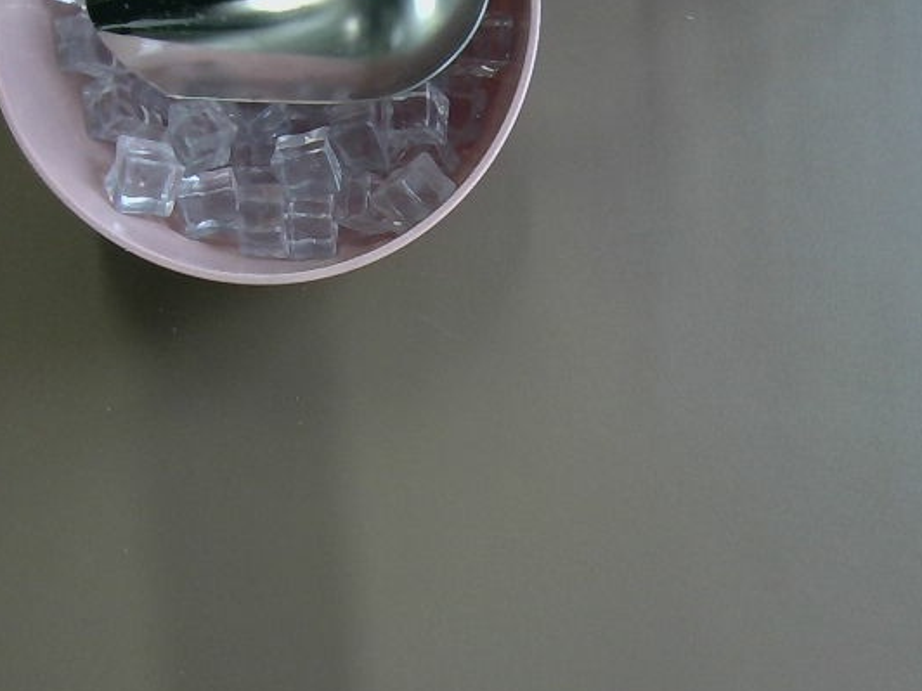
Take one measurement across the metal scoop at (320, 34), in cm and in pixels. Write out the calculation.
Actual size: about 14.1 cm
Opposite edges: (101, 34), (472, 34)
Size in pixels = 472 - 101 = 371 px
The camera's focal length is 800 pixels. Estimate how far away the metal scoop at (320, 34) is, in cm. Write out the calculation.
Depth = focal length * actual size / size in pixels = 800 * 14.1 / 371 = 30.4 cm
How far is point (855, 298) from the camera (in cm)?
39.0
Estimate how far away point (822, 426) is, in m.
0.391
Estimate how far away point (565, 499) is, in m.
0.391
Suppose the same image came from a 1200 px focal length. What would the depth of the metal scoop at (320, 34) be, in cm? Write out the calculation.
Depth = focal length * actual size / size in pixels = 1200 * 14.1 / 371 = 45.6 cm
